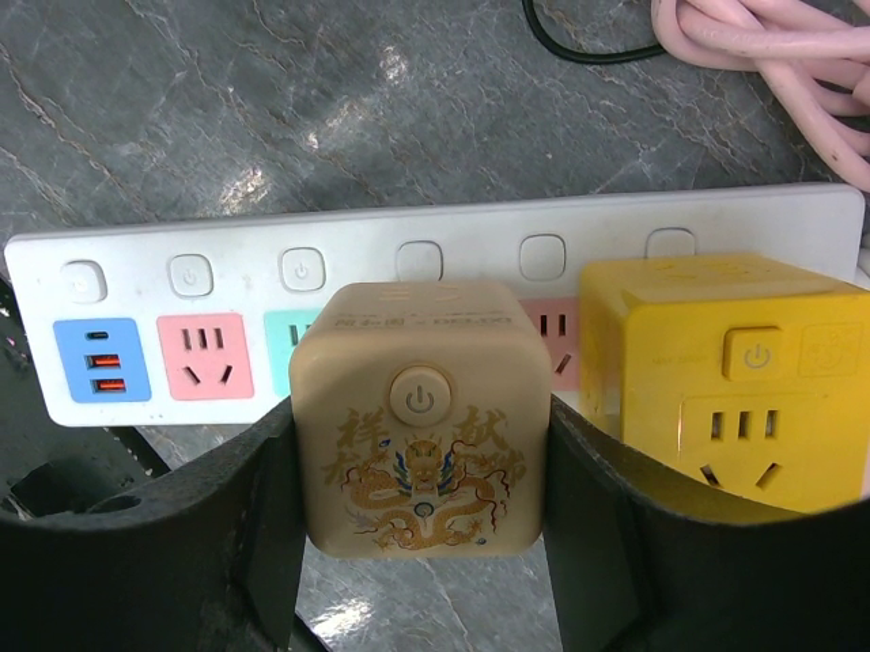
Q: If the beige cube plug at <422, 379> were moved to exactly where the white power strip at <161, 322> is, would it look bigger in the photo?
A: no
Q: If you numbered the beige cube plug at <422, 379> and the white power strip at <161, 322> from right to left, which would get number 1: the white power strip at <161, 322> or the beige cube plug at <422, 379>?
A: the beige cube plug
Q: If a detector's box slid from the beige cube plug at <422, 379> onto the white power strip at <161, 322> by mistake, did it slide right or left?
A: left
